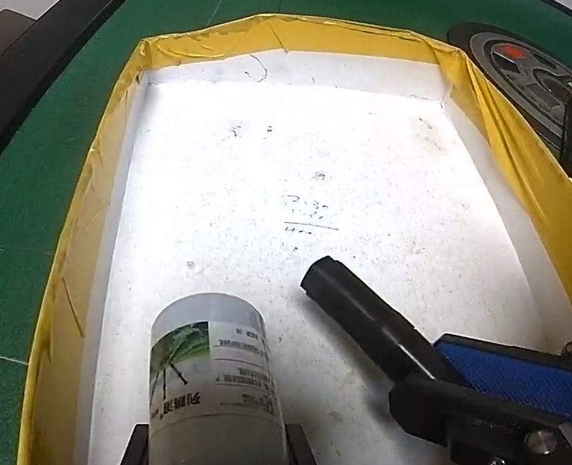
please estimate depth for point (522, 283)
18 centimetres.

Point (517, 16) and point (409, 152): which one is nearer to the camera?
Point (409, 152).

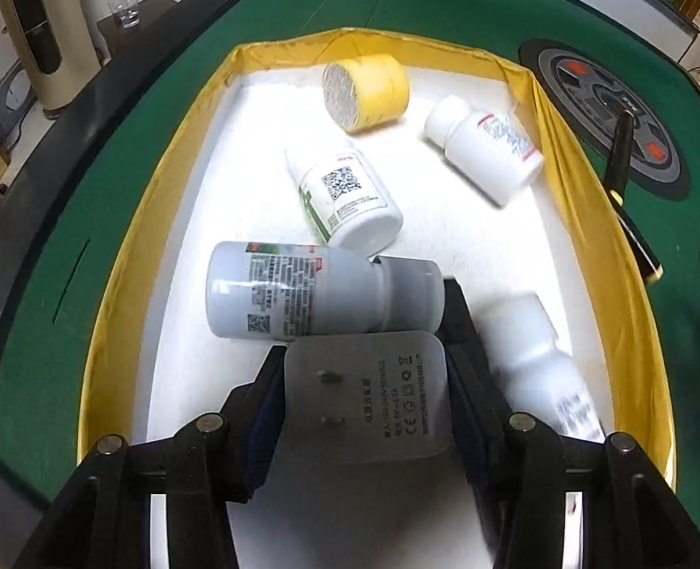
please estimate depth for point (483, 120)
15 centimetres.

Point (89, 391) and point (538, 120): which one is nearer to the camera?
Point (89, 391).

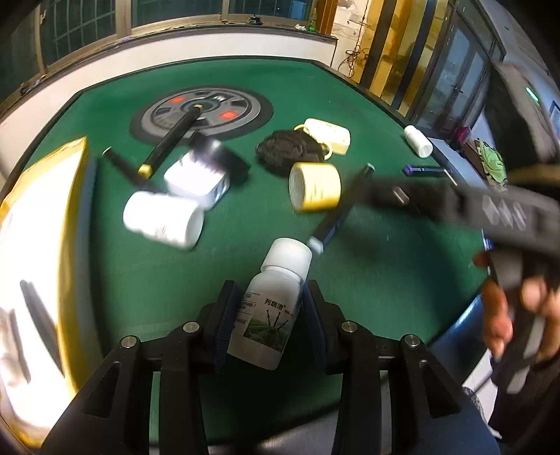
please estimate depth for point (187, 344)
6 centimetres.

Point (331, 289) and point (114, 167): which one is nearer to the camera?
Point (331, 289).

